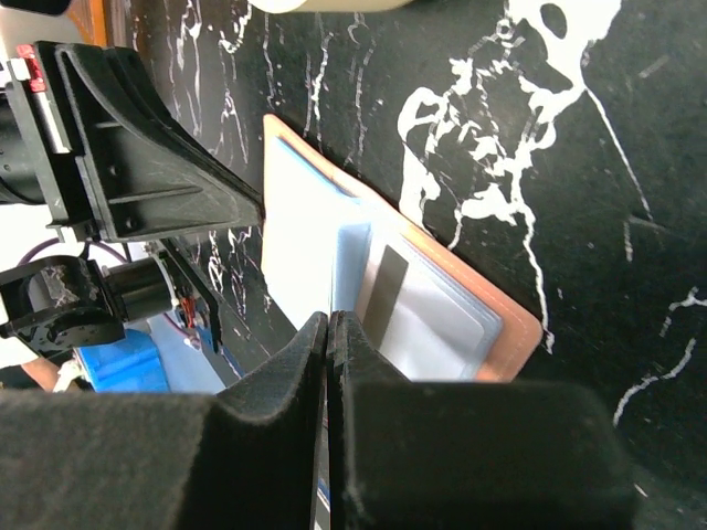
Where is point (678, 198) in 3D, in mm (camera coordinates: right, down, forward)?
(70, -15, 92)

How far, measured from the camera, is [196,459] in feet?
0.106

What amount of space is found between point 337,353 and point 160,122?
0.193 metres

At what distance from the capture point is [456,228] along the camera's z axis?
143 mm

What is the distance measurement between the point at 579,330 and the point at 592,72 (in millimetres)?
66

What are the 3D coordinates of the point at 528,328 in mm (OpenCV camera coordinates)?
(53, 18, 131)

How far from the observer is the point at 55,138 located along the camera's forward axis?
21.1cm

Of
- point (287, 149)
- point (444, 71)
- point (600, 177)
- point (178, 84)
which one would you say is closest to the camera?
point (600, 177)

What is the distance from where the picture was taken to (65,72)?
205 millimetres

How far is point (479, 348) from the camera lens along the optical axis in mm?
142

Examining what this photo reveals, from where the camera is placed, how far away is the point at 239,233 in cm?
29.8

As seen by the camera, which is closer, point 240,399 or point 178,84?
point 240,399

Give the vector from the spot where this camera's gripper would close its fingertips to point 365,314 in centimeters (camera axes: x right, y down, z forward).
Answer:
(1.3, 0.3, 3.9)

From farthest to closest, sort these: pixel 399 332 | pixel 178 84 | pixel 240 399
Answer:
pixel 178 84 → pixel 399 332 → pixel 240 399

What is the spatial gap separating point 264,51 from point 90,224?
0.427 feet

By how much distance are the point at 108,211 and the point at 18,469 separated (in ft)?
0.756

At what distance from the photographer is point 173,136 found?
23.7 cm

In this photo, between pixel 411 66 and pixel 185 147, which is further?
pixel 185 147

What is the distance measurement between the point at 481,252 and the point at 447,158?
0.104 ft

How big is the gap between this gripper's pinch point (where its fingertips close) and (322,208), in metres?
0.054

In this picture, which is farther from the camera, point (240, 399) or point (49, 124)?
point (49, 124)

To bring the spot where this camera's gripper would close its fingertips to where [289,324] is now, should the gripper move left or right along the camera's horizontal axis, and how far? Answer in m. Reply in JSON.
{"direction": "left", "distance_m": 0.033}

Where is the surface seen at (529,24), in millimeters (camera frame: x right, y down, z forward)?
(43, -60, 106)

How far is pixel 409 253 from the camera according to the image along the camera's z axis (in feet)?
0.516

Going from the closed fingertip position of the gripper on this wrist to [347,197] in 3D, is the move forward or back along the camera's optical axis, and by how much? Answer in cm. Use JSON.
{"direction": "forward", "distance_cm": 2.5}

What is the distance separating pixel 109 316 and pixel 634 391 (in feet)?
1.369

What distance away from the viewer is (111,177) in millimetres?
229
